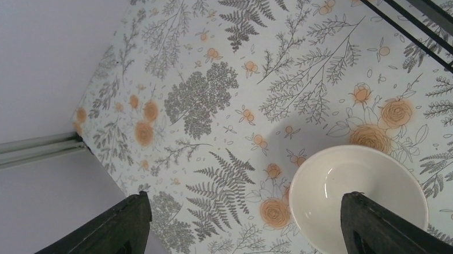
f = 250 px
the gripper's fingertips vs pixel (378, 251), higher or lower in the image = higher
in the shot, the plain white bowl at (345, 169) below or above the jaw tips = above
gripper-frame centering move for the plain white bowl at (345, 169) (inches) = right: 4 and down: 4
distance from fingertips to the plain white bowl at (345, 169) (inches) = 8
